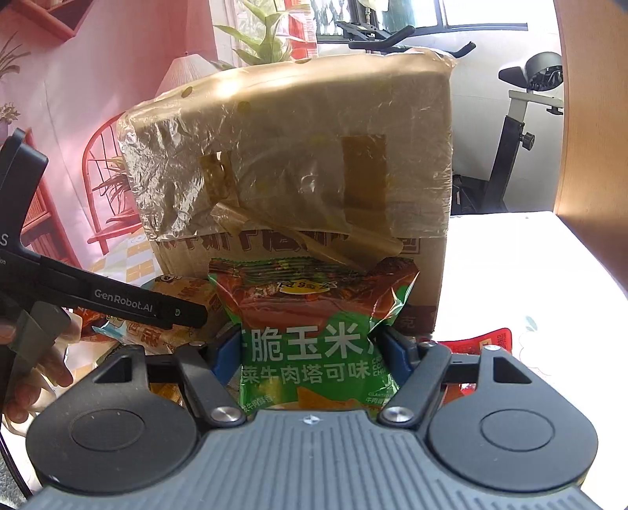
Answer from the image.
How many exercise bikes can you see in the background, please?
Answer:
There is one exercise bike in the background.
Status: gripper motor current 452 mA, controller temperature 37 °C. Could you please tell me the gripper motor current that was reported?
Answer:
452 mA
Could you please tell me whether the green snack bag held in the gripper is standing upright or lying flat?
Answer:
The green snack bag is upright.
Report the depth value at the green corn-chip bag at pixel (314,336). Answer in inches.
Answer:
About 4.4 inches
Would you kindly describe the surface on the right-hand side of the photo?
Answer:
It is a plain, white, flat surface like a tabletop.
